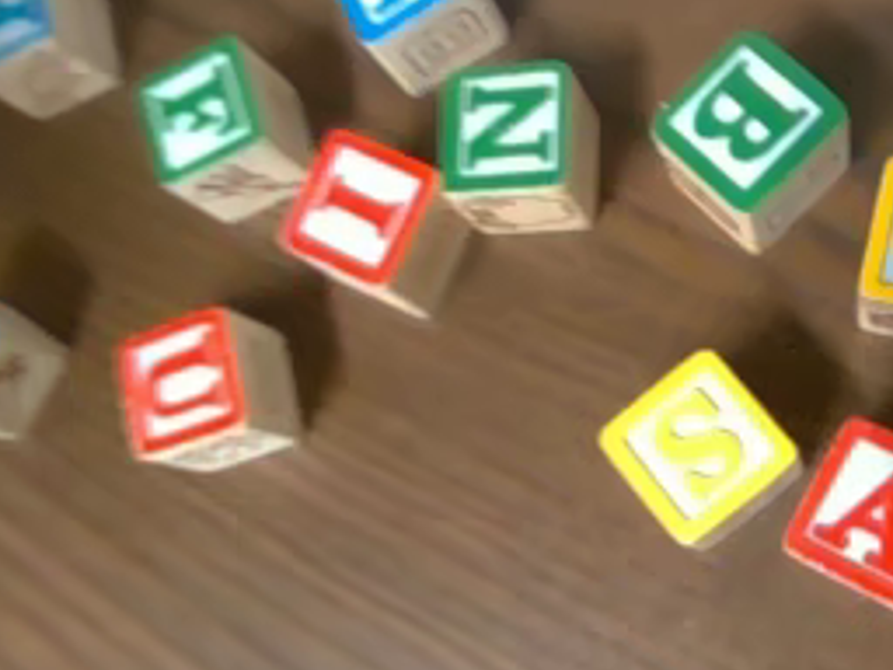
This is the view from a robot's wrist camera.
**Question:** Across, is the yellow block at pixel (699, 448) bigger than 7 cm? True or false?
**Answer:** False.

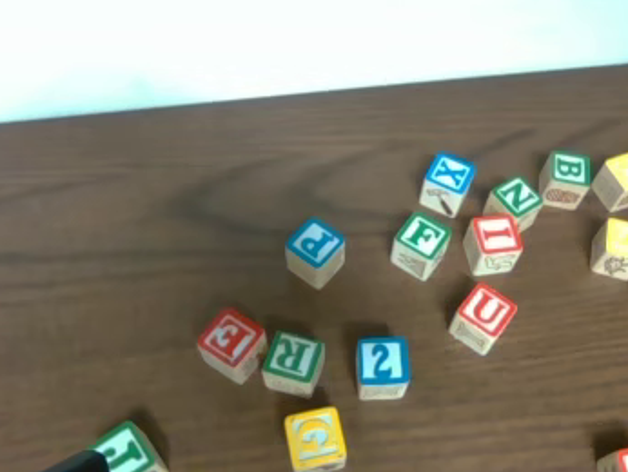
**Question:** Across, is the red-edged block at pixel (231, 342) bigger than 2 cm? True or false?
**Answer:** True.

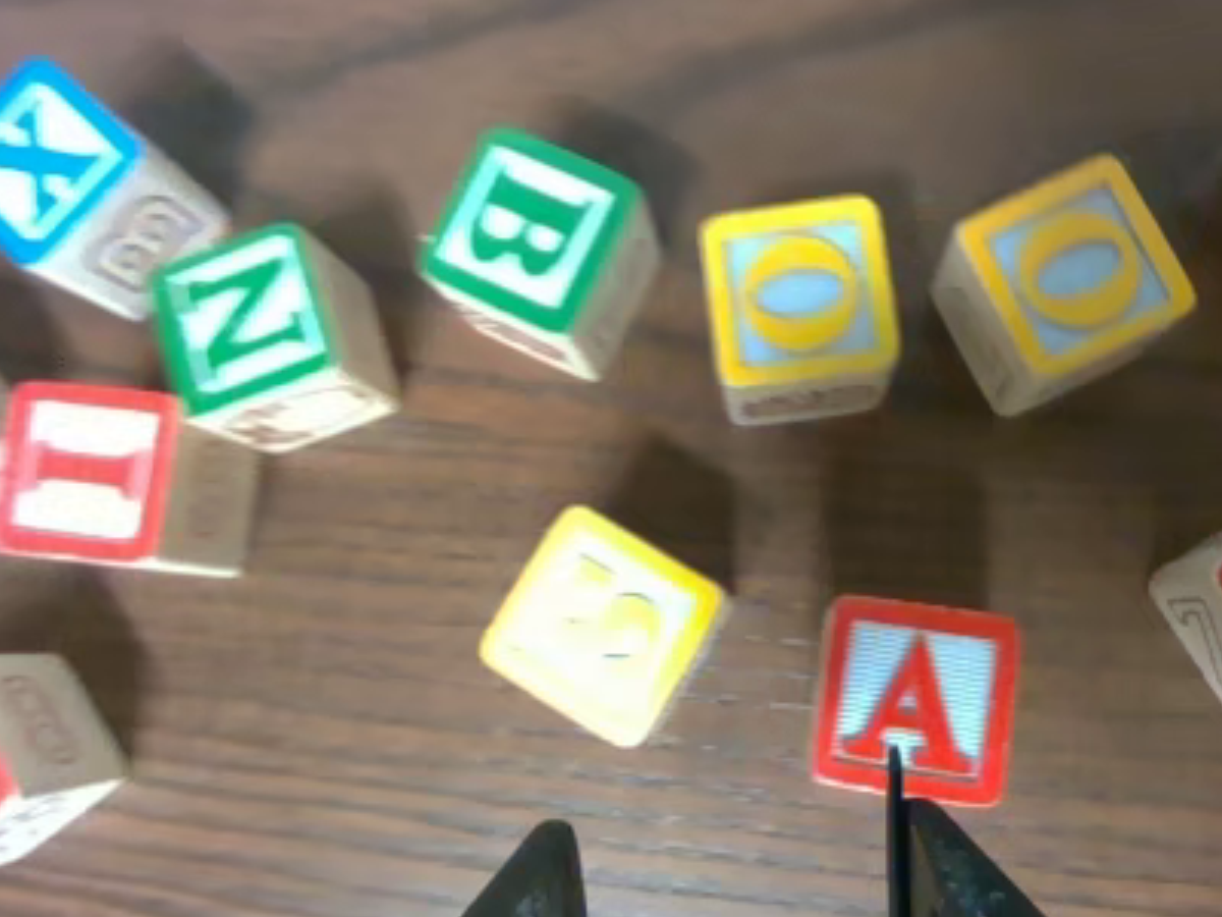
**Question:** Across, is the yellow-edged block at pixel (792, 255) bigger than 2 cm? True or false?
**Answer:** True.

